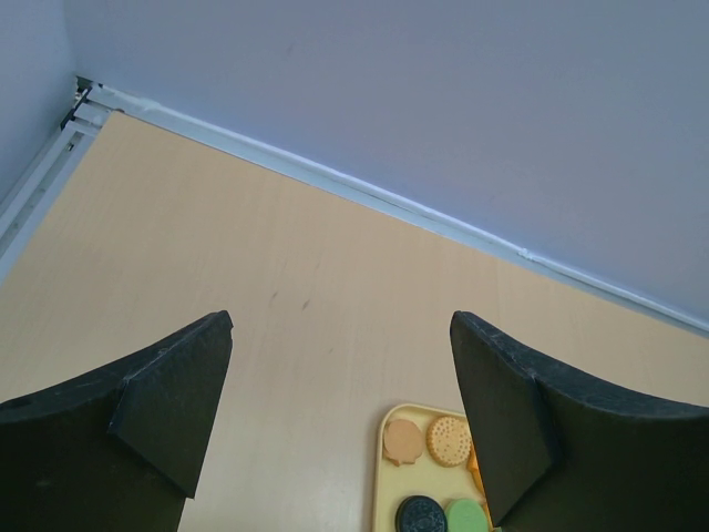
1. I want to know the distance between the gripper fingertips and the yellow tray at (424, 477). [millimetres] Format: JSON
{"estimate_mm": 329}
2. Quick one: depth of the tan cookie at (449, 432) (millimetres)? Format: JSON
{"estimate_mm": 437}
